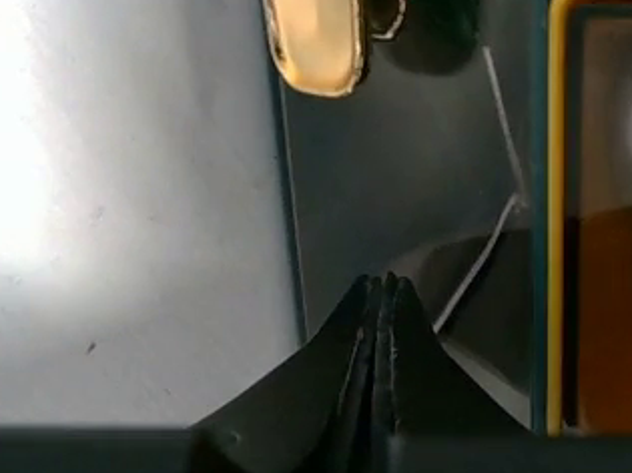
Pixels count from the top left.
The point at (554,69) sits 0.105 meters from the camera.
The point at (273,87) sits 0.178 meters from the camera.
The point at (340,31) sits 0.128 meters from the camera.
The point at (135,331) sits 0.175 meters from the camera.
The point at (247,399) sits 0.091 meters from the camera.
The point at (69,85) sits 0.154 meters from the camera.
